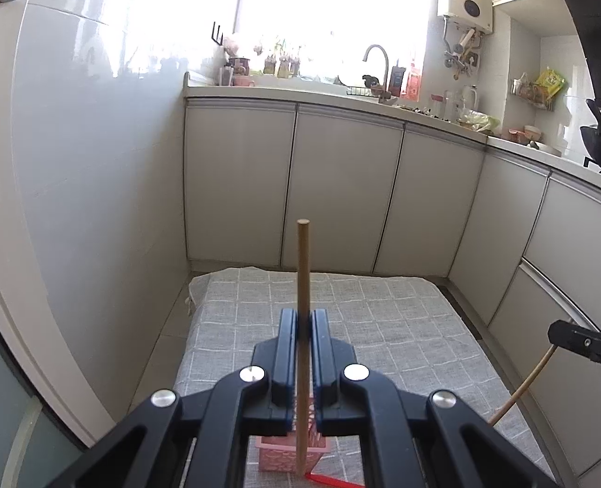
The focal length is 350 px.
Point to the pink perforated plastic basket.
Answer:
(290, 458)

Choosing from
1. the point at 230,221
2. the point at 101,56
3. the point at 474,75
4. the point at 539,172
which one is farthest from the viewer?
the point at 474,75

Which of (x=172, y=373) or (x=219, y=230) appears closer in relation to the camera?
(x=172, y=373)

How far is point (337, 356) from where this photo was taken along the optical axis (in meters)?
0.079

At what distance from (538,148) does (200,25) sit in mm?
1371

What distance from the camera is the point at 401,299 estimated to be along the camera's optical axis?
0.627m

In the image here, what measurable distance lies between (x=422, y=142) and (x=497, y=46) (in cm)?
94.1

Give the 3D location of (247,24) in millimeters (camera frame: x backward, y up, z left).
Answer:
(-1189, 1183, 287)

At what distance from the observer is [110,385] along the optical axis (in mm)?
479

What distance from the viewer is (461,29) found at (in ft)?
3.542

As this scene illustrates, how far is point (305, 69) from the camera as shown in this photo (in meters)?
1.294

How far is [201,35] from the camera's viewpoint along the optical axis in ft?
2.616

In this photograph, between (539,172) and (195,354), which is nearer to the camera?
(195,354)

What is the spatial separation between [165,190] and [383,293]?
2.251 feet

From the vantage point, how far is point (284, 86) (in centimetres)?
129.6

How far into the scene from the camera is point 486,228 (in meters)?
0.948

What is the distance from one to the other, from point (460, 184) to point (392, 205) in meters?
0.310

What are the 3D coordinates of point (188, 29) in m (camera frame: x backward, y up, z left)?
(-0.676, 0.693, 0.362)

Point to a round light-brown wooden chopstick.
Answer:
(302,274)
